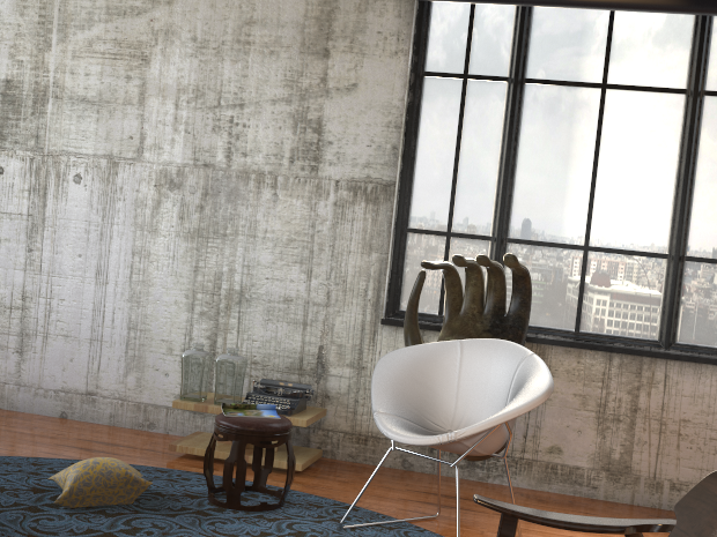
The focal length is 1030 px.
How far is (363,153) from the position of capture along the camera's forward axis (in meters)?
6.75

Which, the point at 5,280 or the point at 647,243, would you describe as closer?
the point at 647,243

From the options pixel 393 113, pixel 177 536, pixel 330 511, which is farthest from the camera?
pixel 393 113

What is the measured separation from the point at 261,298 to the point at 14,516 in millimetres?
2442

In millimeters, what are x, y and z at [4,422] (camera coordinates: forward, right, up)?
(6965, -2395, -1040)

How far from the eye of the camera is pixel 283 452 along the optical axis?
21.4 ft

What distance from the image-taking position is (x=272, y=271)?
6906 millimetres

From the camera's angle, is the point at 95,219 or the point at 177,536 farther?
the point at 95,219

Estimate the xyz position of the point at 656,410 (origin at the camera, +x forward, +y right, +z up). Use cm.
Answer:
(634, 185, -88)

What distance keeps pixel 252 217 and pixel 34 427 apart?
2025mm

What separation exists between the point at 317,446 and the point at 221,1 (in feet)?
10.1

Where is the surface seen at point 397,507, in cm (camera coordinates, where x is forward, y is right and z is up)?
(577, 22, -135)

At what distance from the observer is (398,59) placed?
21.9 ft

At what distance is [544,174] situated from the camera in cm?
659

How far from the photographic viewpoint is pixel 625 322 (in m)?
6.48

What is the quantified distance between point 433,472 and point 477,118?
2334 mm

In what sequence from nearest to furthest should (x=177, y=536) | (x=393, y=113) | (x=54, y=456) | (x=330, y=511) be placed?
(x=177, y=536)
(x=330, y=511)
(x=54, y=456)
(x=393, y=113)

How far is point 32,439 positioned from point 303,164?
8.15 feet

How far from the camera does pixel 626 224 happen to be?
6.47 meters

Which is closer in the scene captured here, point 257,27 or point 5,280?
point 257,27

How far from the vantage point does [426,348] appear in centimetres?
555

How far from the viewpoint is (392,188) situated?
6706mm

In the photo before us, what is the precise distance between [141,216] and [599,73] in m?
3.22
